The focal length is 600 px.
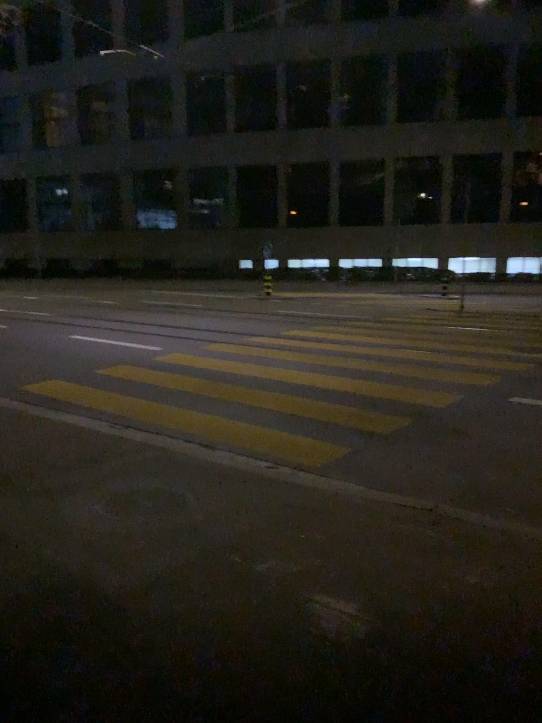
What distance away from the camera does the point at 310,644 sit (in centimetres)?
237

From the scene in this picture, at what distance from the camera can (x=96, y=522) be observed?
3.57 meters

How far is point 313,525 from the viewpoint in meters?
3.49

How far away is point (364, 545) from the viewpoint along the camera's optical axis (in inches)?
126

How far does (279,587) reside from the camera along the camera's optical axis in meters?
2.80

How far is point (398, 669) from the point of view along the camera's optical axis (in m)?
2.20

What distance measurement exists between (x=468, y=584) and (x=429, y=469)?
5.72 feet

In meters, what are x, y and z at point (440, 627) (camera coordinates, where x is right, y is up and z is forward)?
(0.69, -1.11, 2.45)

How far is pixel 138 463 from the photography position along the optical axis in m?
4.72

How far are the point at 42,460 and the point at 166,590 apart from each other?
2.30m

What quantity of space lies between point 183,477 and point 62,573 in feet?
4.93

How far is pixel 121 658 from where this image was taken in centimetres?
231

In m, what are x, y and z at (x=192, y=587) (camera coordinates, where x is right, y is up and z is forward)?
(-0.36, -1.09, 2.82)

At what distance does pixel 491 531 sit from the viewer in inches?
131

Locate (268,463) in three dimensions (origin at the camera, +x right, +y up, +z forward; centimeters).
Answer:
(-1, -87, 476)

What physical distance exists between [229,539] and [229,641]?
928 mm
